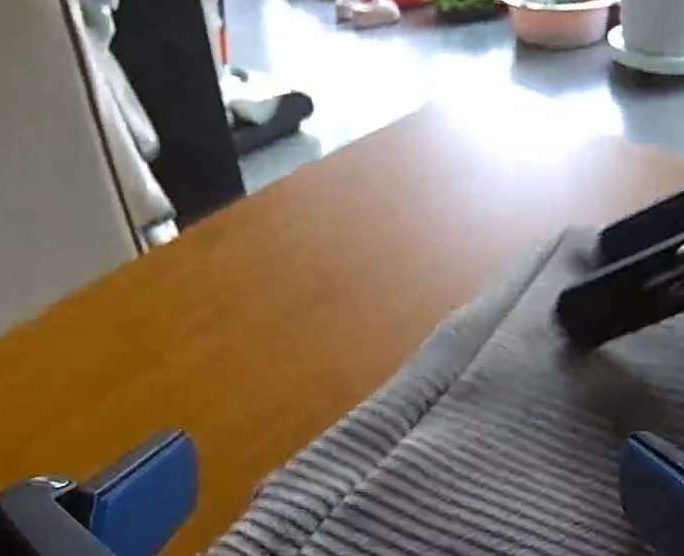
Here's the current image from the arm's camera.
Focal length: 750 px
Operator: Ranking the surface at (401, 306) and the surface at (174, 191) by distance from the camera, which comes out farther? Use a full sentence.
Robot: Checking the surface at (401, 306) against the surface at (174, 191), the farther from the camera turns out to be the surface at (174, 191).
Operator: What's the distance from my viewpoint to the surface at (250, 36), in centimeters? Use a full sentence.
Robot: The camera sees the surface at (250, 36) at a depth of 252.9 cm.
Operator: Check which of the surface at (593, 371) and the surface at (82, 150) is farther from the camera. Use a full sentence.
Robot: As for the surface at (593, 371) and the surface at (82, 150), the farther away is the surface at (82, 150).
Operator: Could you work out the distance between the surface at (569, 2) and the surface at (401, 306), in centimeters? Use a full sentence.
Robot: The straight-line distance between the surface at (569, 2) and the surface at (401, 306) is 196.2 cm.
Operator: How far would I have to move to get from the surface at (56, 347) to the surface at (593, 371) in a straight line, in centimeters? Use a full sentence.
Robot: A straight line from the surface at (56, 347) to the surface at (593, 371) would be 25.2 cm long.
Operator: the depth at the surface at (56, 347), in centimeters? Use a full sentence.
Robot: The photo places the surface at (56, 347) at a depth of 34.3 cm.
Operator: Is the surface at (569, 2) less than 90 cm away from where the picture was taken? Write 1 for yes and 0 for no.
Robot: 0
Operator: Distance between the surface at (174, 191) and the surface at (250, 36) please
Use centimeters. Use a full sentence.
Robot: Going straight from the surface at (174, 191) to the surface at (250, 36) covers 134.2 cm.
